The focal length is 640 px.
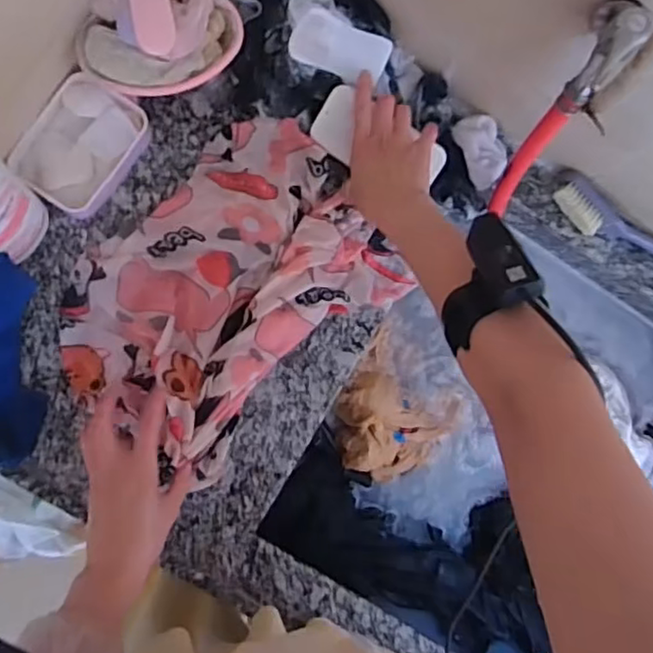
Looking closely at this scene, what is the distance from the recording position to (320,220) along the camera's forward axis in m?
0.67

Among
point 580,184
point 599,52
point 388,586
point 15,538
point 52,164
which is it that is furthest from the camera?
point 15,538

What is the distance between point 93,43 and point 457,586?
2.440 feet

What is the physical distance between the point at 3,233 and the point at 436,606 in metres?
0.66

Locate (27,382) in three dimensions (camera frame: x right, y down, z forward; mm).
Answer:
(-296, 55, 636)

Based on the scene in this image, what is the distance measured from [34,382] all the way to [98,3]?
1.206 feet

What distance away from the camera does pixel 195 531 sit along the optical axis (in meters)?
0.66

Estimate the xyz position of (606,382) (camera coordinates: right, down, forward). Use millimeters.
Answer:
(368, 74, 843)

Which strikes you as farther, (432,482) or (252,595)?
(432,482)

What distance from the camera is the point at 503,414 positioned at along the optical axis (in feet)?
1.42

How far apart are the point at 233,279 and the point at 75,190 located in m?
0.18

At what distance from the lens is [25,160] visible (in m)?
0.63

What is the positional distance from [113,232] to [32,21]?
0.20 metres

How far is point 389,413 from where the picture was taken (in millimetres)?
796

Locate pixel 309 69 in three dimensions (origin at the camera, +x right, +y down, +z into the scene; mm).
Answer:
(-18, -270, 674)

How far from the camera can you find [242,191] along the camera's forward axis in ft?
2.21

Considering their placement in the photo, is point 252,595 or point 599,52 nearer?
point 599,52

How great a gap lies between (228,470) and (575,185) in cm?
49.4

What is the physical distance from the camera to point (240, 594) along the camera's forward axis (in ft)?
2.16

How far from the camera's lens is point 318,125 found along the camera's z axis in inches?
26.63

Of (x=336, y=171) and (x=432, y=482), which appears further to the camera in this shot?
(x=432, y=482)

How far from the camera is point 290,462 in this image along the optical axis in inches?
26.66

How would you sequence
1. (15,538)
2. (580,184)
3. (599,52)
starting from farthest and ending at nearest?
(15,538), (580,184), (599,52)
